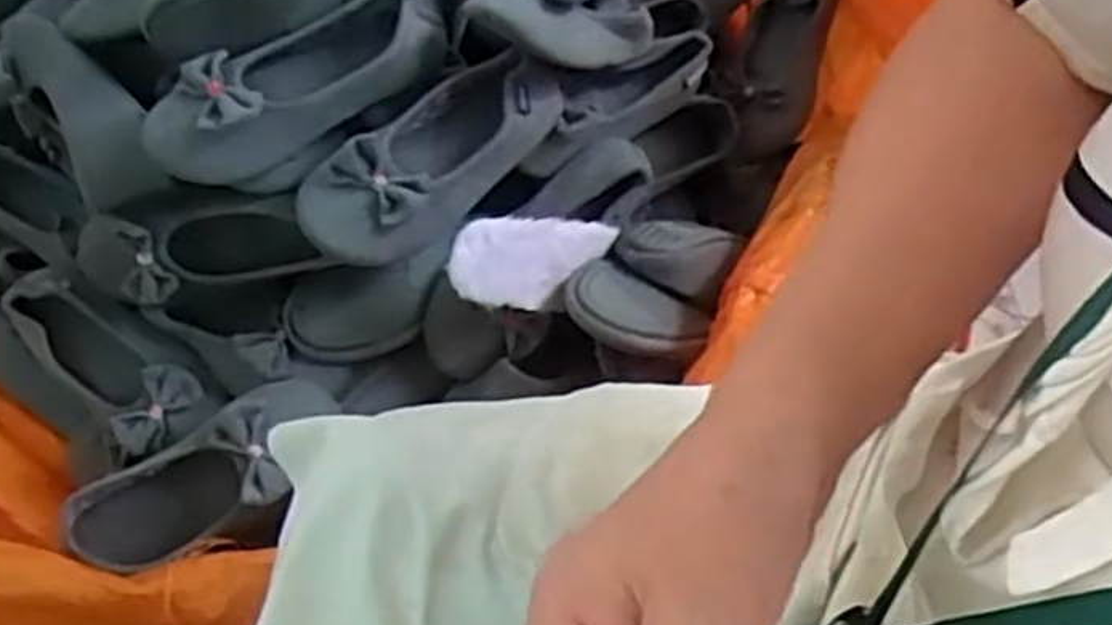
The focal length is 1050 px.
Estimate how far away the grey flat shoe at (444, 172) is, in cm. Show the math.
Opposite edges: (308, 240), (559, 83)
Actual size across the line of sight: about 22.8 cm
Apparent size = sqrt((559 - 308)^2 + (240 - 83)^2) = 296 px
Distance from the camera = focal length * actual size / apparent size = 1050 * 22.8 / 296 = 80.9 cm
